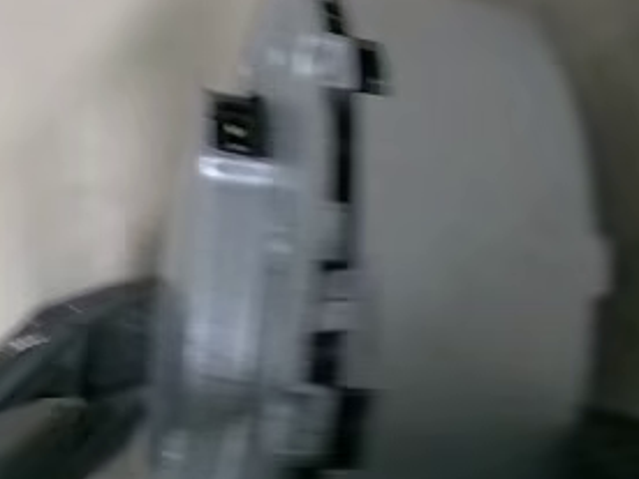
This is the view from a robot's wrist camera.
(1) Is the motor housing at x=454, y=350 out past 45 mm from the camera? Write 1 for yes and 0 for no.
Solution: 1
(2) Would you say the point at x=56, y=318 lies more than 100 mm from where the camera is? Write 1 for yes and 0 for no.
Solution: 1
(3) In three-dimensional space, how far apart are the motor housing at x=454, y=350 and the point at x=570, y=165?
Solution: 20 mm
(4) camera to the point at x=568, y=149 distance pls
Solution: 86 mm
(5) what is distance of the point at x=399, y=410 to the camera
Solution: 79 mm
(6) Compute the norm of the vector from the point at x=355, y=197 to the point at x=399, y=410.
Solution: 18 mm
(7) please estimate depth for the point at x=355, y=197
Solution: 78 mm
